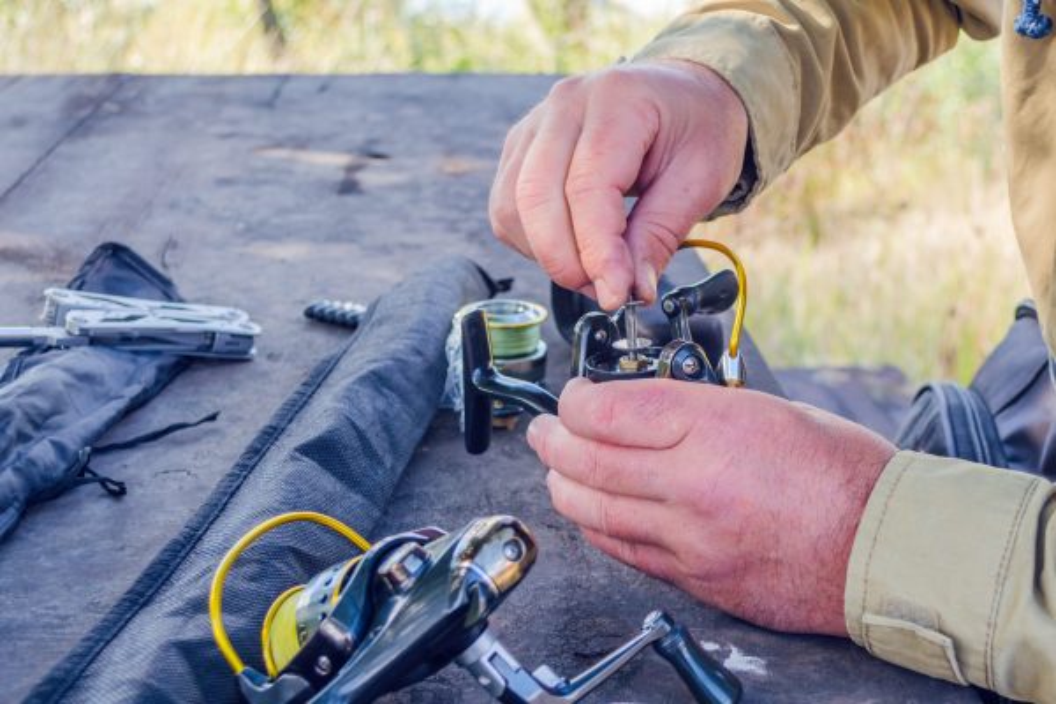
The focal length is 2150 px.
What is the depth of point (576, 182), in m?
0.872
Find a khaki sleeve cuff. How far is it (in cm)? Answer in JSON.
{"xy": [937, 565], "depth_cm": 76.1}
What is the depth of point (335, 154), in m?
1.454
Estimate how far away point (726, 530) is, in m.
0.786
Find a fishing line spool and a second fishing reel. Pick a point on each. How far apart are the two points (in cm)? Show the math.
Fishing line spool: at (513, 345), depth ≈ 100.3 cm
Second fishing reel: at (611, 349), depth ≈ 87.6 cm
Gap in the image plane ≈ 4.1 cm
Depth gap = 100.3 − 87.6 = 12.7 cm
Total distance = √(gap in the image plane² + depth gap²) = √(4.1² + 12.7²) = 13.3 cm
